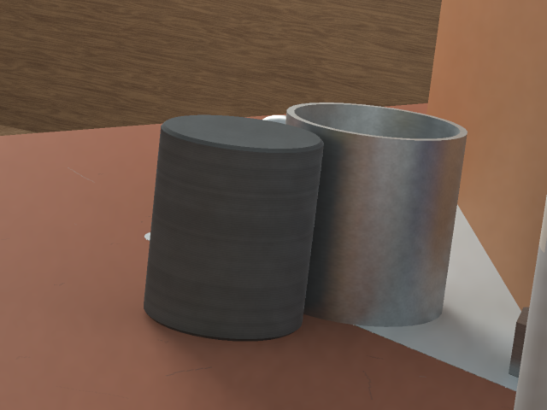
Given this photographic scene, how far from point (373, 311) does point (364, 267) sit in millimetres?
18

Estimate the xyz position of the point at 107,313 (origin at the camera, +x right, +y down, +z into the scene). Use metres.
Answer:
(-0.064, 0.041, 0.621)

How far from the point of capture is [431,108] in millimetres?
1012

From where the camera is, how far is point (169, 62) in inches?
172.08

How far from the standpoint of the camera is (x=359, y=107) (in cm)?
69.2

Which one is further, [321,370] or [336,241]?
[336,241]

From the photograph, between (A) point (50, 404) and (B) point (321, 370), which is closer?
(A) point (50, 404)

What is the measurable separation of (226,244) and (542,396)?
0.155m

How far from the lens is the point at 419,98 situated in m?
4.095

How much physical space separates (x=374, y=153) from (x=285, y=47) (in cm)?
361.9

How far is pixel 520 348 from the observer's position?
597 millimetres

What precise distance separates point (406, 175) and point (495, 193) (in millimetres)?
153

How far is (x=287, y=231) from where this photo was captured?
1.972 ft

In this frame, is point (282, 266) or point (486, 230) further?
point (486, 230)

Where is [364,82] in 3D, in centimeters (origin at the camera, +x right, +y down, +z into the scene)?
(23.3, -31.4, 414.9)

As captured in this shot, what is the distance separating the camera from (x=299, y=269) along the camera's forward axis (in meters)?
0.612

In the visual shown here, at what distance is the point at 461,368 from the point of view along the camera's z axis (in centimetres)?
60.3

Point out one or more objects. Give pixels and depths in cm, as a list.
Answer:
- mug (380, 212): 63.1 cm
